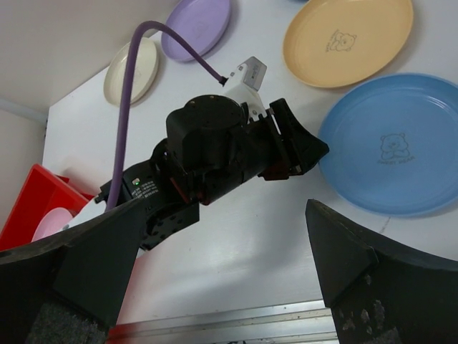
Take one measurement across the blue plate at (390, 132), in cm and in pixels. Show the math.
Actual size ≈ 19.7 cm
Edges: (388, 76), (388, 214)
Size in the image = 214 - 76 = 138 px
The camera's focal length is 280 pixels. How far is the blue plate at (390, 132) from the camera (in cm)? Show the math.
Depth = focal length × actual size / size in the image = 280 × 19.7 / 138 = 40.0 cm
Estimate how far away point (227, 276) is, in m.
0.461
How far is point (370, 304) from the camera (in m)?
0.078
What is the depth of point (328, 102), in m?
0.455
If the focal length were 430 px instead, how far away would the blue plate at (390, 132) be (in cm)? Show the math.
Depth = focal length × actual size / size in the image = 430 × 19.7 / 138 = 61.4 cm
